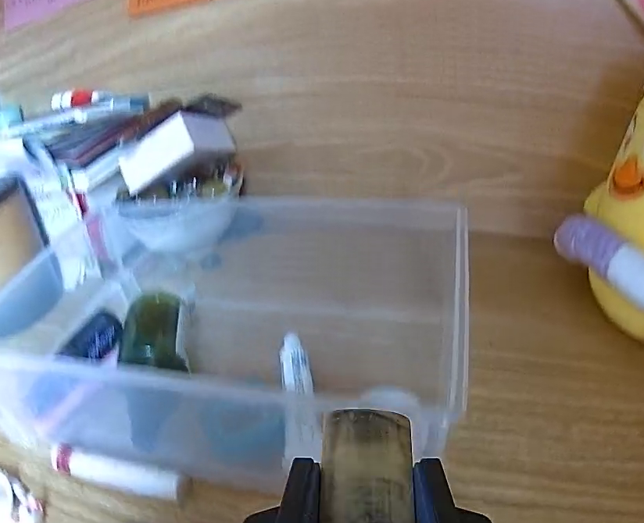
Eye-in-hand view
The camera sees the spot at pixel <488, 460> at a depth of 7.9 inches.
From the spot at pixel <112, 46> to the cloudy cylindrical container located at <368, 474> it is 17.5 inches.
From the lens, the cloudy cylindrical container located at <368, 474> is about 4.1 inches away.
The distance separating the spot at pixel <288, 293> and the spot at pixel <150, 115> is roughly 7.2 inches.
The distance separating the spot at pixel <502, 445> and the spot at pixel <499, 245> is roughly 7.9 inches.
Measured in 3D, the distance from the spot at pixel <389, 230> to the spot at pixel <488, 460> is 5.6 inches.
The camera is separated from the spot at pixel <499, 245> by 14.6 inches.
